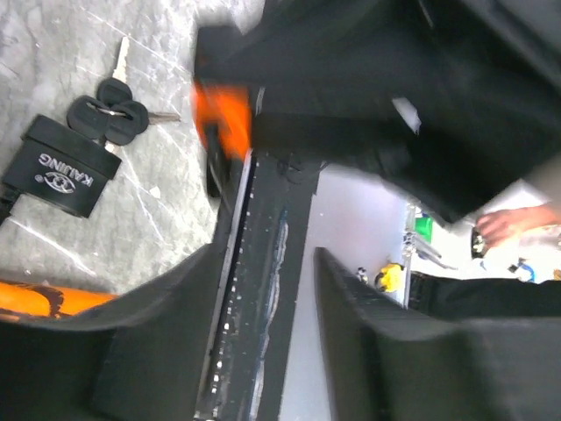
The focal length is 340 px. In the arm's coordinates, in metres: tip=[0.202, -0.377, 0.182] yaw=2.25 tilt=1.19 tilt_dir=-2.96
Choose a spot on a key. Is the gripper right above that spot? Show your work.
Key: at (86, 117)
Where the gripper would land: (100, 244)
Error right in the picture ≈ -0.024 m
Error up in the picture ≈ 0.087 m
Picture right, in the arm's axes = (cos(yaw), sin(yaw)) = (cos(2.25), sin(2.25)) = (-0.628, 0.778)
Picture up, in the arm's axes = (-sin(yaw), cos(yaw)) = (-0.778, -0.628)
Move = error right × picture right + error up × picture up = -0.024 × (-0.628, 0.778) + 0.087 × (-0.778, -0.628) = (-0.053, -0.073) m
New position = tip + move = (0.202, -0.377) + (-0.053, -0.073) = (0.149, -0.450) m
Distance to move = √((-0.053)² + (-0.073)²) = 0.090 m
Lined up (within 0.02 m)? 0.090 ≥ 0.02, so no
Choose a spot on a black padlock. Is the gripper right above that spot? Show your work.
Black padlock: at (59, 167)
Where the gripper would land: (100, 244)
Error right in the picture ≈ -0.039 m
Error up in the picture ≈ 0.050 m
Picture right, in the arm's axes = (cos(yaw), sin(yaw)) = (cos(2.25), sin(2.25)) = (-0.628, 0.778)
Picture up, in the arm's axes = (-sin(yaw), cos(yaw)) = (-0.778, -0.628)
Move = error right × picture right + error up × picture up = -0.039 × (-0.628, 0.778) + 0.050 × (-0.778, -0.628) = (-0.014, -0.062) m
New position = tip + move = (0.202, -0.377) + (-0.014, -0.062) = (0.188, -0.439) m
Distance to move = √((-0.014)² + (-0.062)²) = 0.064 m
Lined up (within 0.02 m)? 0.064 ≥ 0.02, so no
